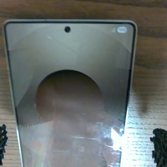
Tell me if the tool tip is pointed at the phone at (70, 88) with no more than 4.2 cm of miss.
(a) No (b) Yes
(b) Yes
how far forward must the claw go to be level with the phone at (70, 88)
0.6 in
